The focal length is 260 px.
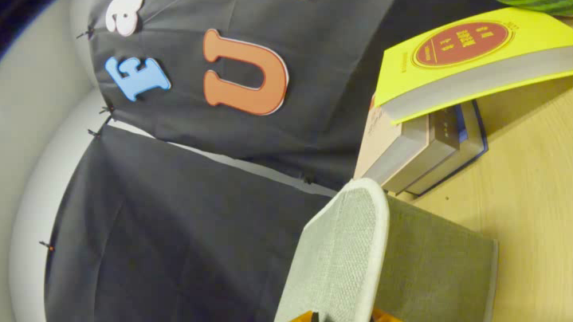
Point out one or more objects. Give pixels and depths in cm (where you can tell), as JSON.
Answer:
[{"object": "lid", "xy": [342, 272]}, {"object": "books", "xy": [446, 98], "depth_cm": 22.5}, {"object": "pale wall", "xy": [7, 178]}]

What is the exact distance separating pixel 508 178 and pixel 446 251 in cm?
14.0

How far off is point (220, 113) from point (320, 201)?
54.4cm

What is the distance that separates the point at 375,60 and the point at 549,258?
0.549 meters

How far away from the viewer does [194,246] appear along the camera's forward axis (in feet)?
3.116

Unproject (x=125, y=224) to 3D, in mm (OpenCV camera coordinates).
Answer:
(-782, 286, 1001)

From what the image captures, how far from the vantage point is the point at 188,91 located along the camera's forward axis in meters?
0.864

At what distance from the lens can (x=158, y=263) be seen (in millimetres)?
922

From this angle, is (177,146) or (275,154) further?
(177,146)

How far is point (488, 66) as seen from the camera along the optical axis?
17.3 cm

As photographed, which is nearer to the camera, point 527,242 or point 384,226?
point 384,226

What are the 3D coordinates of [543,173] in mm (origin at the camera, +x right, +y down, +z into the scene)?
(235, -2, 148)

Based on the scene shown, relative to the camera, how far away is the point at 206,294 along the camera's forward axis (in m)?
0.864

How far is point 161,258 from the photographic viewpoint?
932 millimetres

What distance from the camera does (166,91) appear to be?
0.903m

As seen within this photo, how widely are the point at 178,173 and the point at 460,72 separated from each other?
1.116 meters

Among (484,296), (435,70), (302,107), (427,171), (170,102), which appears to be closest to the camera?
(484,296)

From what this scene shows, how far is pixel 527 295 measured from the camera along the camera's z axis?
0.349 ft
